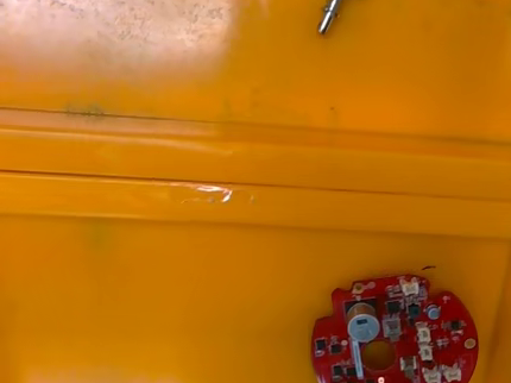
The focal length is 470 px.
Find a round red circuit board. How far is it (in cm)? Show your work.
Location: (373, 341)
Opposite edges: (311, 348), (477, 348)
Span in pixels = 477 - 311 = 166 px
True span ≈ 9.1 cm
Distance = focal length × true span / span in pixels = 470 × 9.1 / 166 = 25.8 cm
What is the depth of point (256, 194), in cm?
17.4
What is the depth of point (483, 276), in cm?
26.0
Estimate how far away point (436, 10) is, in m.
0.217
